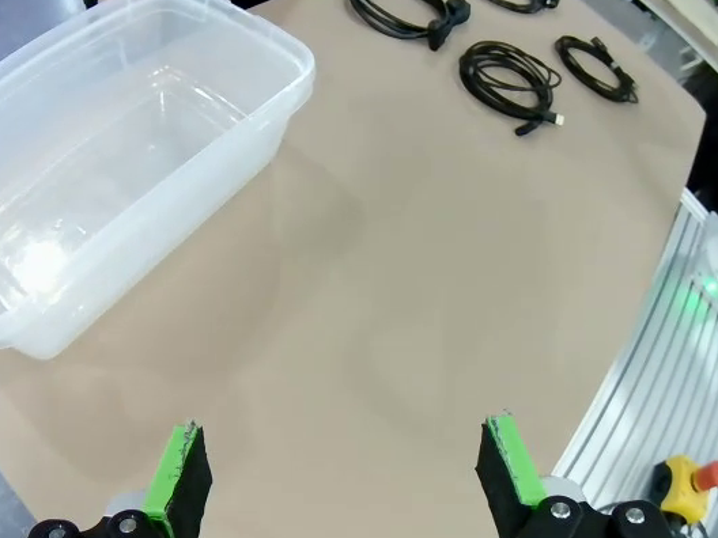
1. Checking: how far is the spot at pixel [608, 205] from my camera right now?
roughly 22.2 in
2. What is the depth value of the spot at pixel [295, 8]?
roughly 23.1 in
3. Give me the depth of the spot at pixel [201, 366].
roughly 14.0 in
4. Please tell me the depth of the spot at pixel [635, 86] as seen from the camera.
roughly 29.3 in
